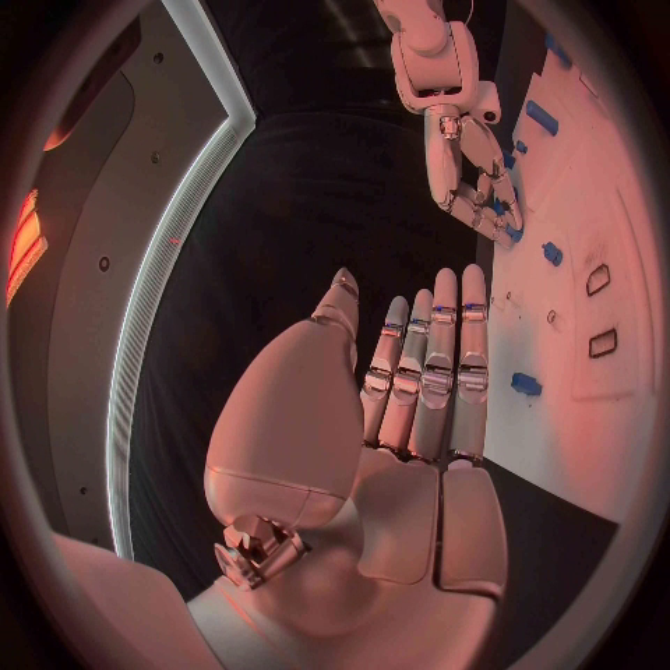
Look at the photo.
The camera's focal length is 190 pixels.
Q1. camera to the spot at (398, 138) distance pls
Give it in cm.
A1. 67.7 centimetres.

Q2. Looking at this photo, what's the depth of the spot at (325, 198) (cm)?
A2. 69.3 centimetres.

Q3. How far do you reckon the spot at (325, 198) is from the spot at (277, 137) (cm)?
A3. 65.7 centimetres.

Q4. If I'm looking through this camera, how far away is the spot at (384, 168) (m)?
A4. 0.663 metres.

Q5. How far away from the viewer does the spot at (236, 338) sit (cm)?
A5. 65.6 centimetres.

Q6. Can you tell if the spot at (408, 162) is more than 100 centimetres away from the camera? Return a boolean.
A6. False

